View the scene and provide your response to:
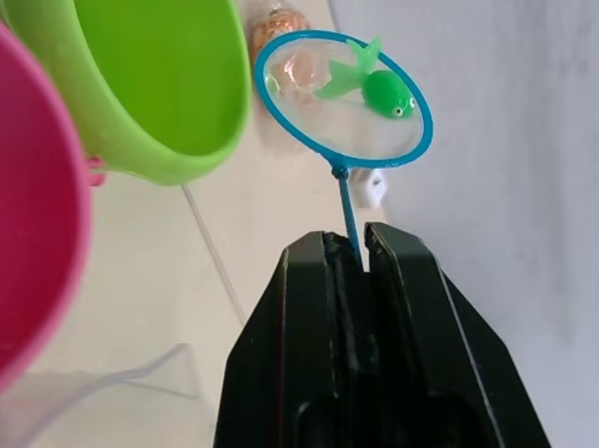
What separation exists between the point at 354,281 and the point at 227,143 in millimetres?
137

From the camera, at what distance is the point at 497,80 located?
0.54m

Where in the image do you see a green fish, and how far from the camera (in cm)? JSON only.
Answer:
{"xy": [373, 84], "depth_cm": 19.5}

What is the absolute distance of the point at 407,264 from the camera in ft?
0.23

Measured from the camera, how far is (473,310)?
6.8 centimetres

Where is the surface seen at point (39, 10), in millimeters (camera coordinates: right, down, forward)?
(-78, -64, 138)

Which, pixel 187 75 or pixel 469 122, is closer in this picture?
pixel 187 75

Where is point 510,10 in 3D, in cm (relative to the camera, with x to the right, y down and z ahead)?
(23.1, -23.4, 49.6)

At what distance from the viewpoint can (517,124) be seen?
0.56 m

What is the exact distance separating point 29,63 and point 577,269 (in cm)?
69.8

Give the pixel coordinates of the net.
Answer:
[345,98]

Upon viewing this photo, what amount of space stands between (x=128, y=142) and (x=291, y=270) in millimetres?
113

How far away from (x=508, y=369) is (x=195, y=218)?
0.30 meters

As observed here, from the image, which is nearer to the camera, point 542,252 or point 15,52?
point 15,52

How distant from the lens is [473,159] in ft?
2.02

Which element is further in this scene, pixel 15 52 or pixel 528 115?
pixel 528 115

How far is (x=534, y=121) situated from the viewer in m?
0.55

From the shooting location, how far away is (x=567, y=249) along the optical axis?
0.64 meters

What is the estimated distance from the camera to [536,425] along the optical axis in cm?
5.7
